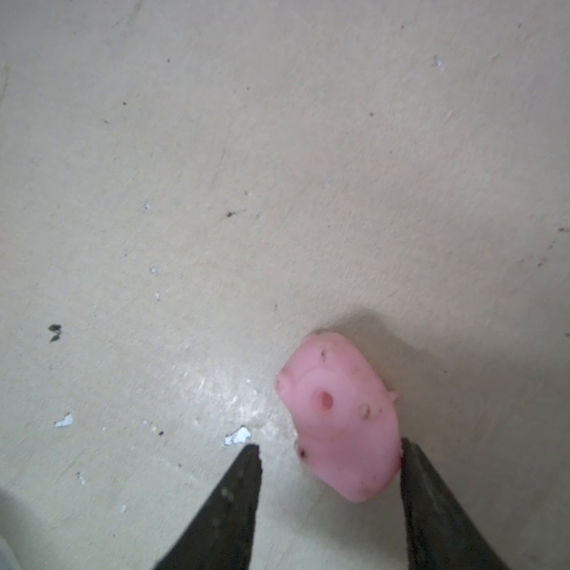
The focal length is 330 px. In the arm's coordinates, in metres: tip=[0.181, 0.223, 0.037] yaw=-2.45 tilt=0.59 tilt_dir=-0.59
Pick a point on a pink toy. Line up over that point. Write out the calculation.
Pink toy: at (337, 399)
Where the gripper would land: (327, 467)
Offset right in the image ≈ 0.003 m
Offset up in the image ≈ 0.018 m
Image right, in the arm's axes = (cos(yaw), sin(yaw)) = (cos(-2.45), sin(-2.45)) = (-0.770, -0.638)
Image up, in the arm's axes = (-sin(yaw), cos(yaw)) = (0.638, -0.770)
Move = offset right × image right + offset up × image up = 0.003 × (-0.770, -0.638) + 0.018 × (0.638, -0.770) = (0.009, -0.016) m
Goal = tip + move = (0.181, 0.223) + (0.009, -0.016) = (0.190, 0.207) m
Length of the move = √(0.009² + (-0.016)²) = 0.018 m
Lined up before the move (within 0.02 m)? 0.018 < 0.02, so yes
